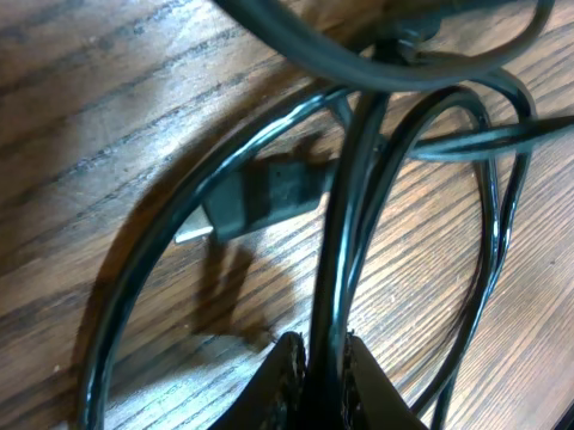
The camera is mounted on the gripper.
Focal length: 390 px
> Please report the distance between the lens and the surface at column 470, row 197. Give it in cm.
12.8 centimeters
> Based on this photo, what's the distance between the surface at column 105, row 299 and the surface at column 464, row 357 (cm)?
15.7 centimeters
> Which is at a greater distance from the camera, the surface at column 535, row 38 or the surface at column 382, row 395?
the surface at column 535, row 38
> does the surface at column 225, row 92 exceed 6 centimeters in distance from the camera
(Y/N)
Y
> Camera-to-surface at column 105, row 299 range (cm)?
7.6 centimeters
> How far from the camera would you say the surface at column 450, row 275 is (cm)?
13.8 centimeters
